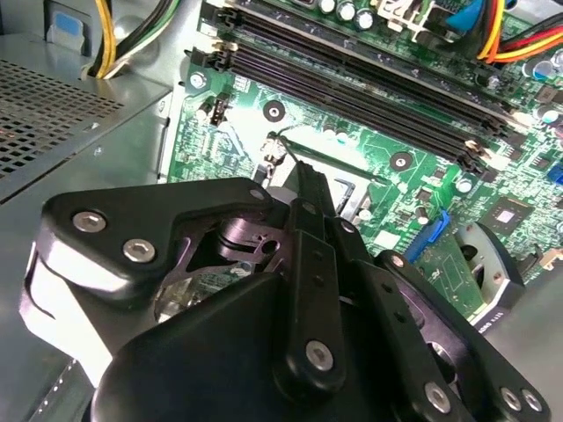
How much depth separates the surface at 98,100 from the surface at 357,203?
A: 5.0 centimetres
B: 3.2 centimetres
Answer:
A
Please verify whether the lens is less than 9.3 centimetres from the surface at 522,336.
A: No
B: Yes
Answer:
A
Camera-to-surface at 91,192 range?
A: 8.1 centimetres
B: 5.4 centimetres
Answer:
A
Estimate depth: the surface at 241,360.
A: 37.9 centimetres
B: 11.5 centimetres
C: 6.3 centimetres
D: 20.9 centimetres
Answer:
C
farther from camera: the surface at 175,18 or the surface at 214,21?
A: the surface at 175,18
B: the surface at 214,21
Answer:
A
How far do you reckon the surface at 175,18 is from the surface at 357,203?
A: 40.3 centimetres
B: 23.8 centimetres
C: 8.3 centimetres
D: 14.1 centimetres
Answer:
D
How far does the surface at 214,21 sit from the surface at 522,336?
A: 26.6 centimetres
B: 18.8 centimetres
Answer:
A
